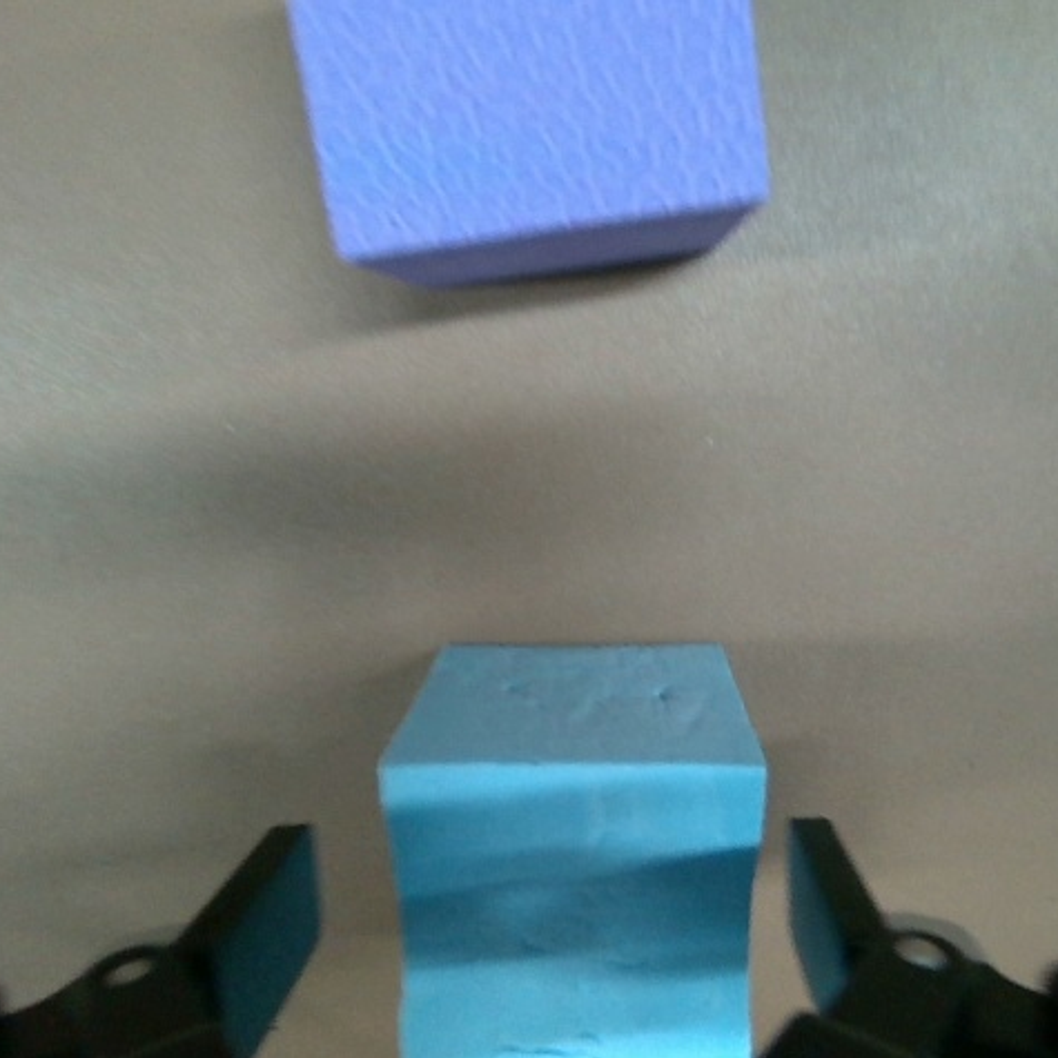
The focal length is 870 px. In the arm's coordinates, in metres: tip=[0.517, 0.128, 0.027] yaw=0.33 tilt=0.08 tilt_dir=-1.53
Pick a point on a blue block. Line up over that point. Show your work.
Blue block: at (569, 858)
Going straight down, the gripper lands at: (554, 851)
Gap right in the picture ~ 0.005 m
Gap up in the picture ~ 0.015 m
Picture right, in the arm's axes = (cos(yaw), sin(yaw)) = (cos(0.33), sin(0.33)) = (0.946, 0.324)
Picture up, in the arm's axes = (-sin(yaw), cos(yaw)) = (-0.324, 0.946)
Move = gap right * picture right + gap up * picture up = 0.005 * (0.946, 0.324) + 0.015 * (-0.324, 0.946) = (0.000, 0.016) m
New position = tip + move = (0.517, 0.128) + (0.000, 0.016) = (0.517, 0.144) m
Distance to move = sqrt(0.000**2 + 0.016**2) = 0.016 m
Lined up before moving (within 0.02 m)? 0.016 < 0.02, so yes
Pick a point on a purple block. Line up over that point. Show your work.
Purple block: at (524, 136)
Going straight down, the gripper lands at: (554, 851)
Gap right in the picture ~ 0.001 m
Gap up in the picture ~ 0.120 m
Picture right, in the arm's axes = (cos(yaw), sin(yaw)) = (cos(0.33), sin(0.33)) = (0.946, 0.324)
Picture up, in the arm's axes = (-sin(yaw), cos(yaw)) = (-0.324, 0.946)
Move = gap right * picture right + gap up * picture up = 0.001 * (0.946, 0.324) + 0.120 * (-0.324, 0.946) = (-0.038, 0.114) m
New position = tip + move = (0.517, 0.128) + (-0.038, 0.114) = (0.479, 0.242) m
Distance to move = sqrt((-0.038)**2 + 0.114**2) = 0.120 m
Lined up before moving (within 0.02 m)? 0.120 >= 0.02, so no
